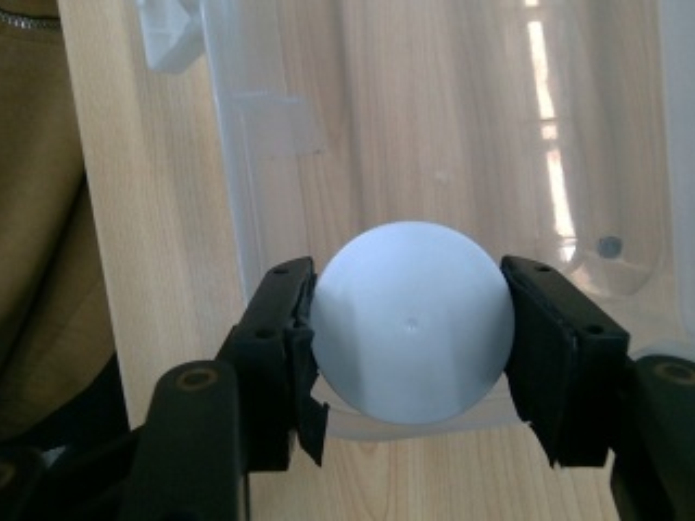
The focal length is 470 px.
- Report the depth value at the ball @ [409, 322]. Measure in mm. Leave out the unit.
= 87
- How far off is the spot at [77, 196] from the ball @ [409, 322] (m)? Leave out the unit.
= 0.236
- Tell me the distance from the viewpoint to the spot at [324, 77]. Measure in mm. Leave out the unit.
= 224
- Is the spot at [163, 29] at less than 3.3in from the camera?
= no
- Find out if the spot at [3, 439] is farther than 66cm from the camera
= no
